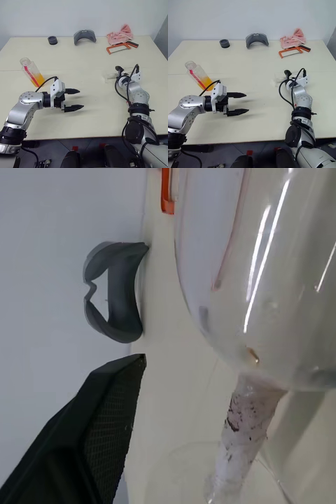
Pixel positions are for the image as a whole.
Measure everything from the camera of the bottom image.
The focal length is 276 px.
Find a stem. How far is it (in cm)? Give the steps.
Pixel: (245, 426)
Endpoints: (221, 436), (257, 451)
Size in pixels = sqrt((257 - 221)^2 + (451 - 436)^2) = 39 px
Physical size ≈ 1.5 cm
Depth = focal length * physical size / size in pixels = 276 * 1.5 / 39 = 10.6 cm
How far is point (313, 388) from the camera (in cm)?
7.7
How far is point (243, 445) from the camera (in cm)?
10.3
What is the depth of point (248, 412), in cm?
9.5
